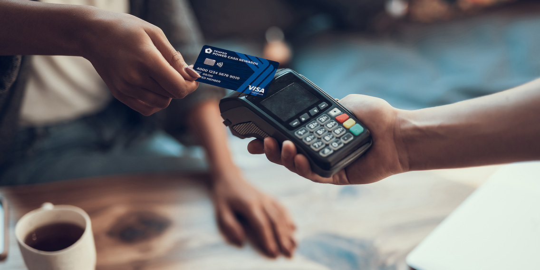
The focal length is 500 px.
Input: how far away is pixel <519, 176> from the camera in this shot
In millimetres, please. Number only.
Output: 704
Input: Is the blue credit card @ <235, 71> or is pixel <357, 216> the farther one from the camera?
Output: pixel <357, 216>
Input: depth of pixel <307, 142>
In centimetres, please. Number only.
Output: 52.5
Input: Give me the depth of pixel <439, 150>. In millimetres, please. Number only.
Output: 559
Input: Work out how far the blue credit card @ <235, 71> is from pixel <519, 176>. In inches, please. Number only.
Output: 17.9
